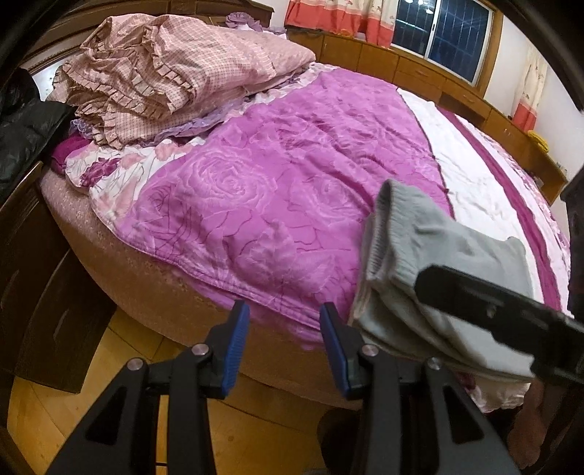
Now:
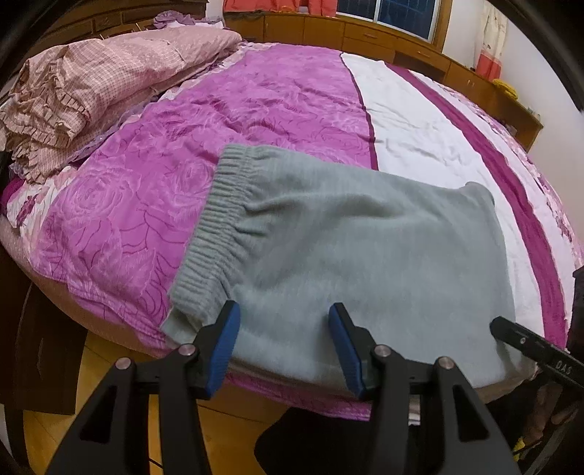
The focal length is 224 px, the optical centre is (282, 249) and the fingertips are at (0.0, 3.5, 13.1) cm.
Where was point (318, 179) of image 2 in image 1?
[445, 218]
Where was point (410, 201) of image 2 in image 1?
[480, 247]
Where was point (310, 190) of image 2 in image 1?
[444, 224]
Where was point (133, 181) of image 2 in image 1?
[268, 179]
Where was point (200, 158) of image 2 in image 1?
[333, 176]
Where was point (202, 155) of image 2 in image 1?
[335, 174]
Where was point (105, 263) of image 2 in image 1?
[264, 255]
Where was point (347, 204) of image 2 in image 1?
[459, 240]
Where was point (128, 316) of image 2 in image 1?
[288, 310]
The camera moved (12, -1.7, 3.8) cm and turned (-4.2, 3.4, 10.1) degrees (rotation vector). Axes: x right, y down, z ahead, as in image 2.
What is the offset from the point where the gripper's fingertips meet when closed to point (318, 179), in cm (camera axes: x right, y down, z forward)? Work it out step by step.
In image 1: (445, 218)
Lens distortion: too large to triangulate
Estimated depth ≈ 14.9 cm
Right of the camera ≈ 2.5 cm
Down from the camera ≈ -4.8 cm
From the fingertips = (right, down, depth) - fingertips = (2.5, -4.8, 14.9) - (0.0, 3.5, 13.1) = (2.5, -8.3, 1.8) cm
Would closing now pinch that exact spot? no
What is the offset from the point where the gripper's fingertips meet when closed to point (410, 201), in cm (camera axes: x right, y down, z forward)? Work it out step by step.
In image 1: (480, 247)
Lens distortion: too large to triangulate
Estimated depth ≈ 16.9 cm
Right of the camera ≈ 11.2 cm
Down from the camera ≈ -4.2 cm
From the fingertips = (right, down, depth) - fingertips = (11.2, -4.2, 16.9) - (0.0, 3.5, 13.1) = (11.2, -7.7, 3.8) cm
Would closing now pinch that exact spot? no
